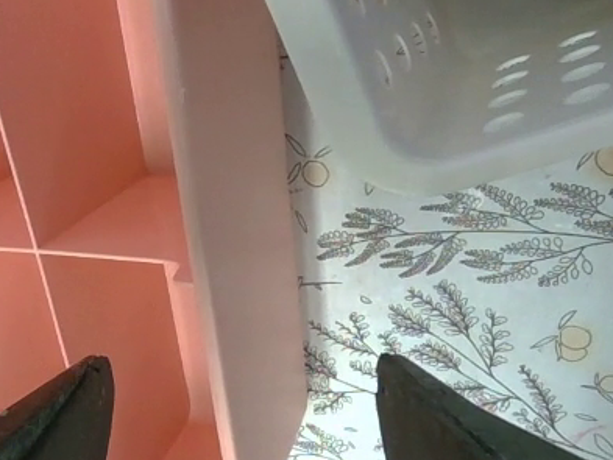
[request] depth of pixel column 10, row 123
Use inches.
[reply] 6.9 inches.
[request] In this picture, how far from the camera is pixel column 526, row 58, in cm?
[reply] Looks like 17.4 centimetres.
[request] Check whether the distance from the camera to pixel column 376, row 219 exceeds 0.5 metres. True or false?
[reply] False.
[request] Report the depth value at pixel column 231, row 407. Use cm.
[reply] Roughly 16.9 centimetres.
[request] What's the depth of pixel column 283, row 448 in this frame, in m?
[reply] 0.228 metres or so.
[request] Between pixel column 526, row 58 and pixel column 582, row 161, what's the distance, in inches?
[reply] It's about 1.7 inches.
